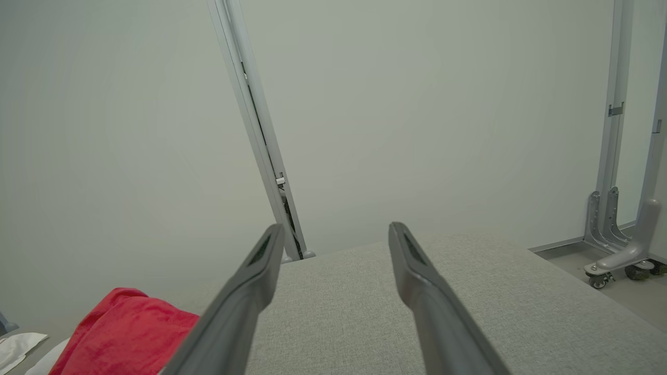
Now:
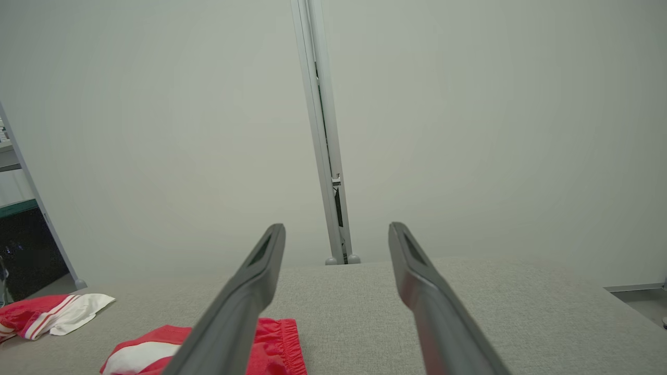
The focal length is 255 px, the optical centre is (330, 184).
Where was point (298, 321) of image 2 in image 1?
hidden
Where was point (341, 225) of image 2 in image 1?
[291, 223]
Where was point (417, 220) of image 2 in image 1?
[364, 208]
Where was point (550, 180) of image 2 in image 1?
[475, 157]
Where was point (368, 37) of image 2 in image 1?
[293, 34]
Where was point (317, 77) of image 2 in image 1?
[245, 76]
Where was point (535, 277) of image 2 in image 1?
[461, 244]
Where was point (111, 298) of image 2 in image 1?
[43, 335]
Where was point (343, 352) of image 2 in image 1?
[288, 346]
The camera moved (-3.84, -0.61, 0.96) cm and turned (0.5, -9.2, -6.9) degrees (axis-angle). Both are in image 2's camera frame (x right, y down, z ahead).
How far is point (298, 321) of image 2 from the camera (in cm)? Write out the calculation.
In image 1: hidden, so can't triangulate
Depth: about 34.0 cm
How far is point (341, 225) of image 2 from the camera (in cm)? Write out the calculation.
In image 1: (291, 223)
Lens distortion: small
Corrected for the turn = (291, 223) rotated by (-0.5, 9.2, 6.9) degrees = (328, 222)
Parallax in x = 328 - 341 = -13 px
Pixels from centre = 328 - 330 = -2 px
Depth = (focal length * move right - pixels from centre * move ahead) / parallax = (255 * (-3.84) - (-2) * 0.96) / (-13) = (-979.2 - (-1.92)) / (-13) = -977.28 / (-13) = 75.2 cm
